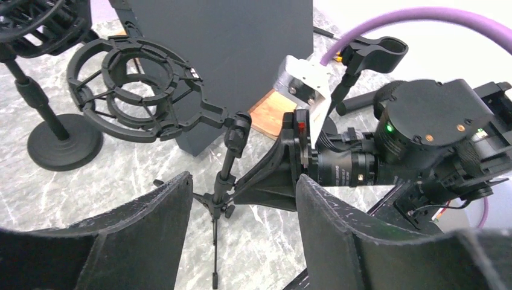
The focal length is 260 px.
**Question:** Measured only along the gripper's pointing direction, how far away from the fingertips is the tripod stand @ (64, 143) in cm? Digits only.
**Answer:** 19.3

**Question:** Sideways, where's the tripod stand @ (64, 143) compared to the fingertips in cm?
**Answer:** 31.5 to the left

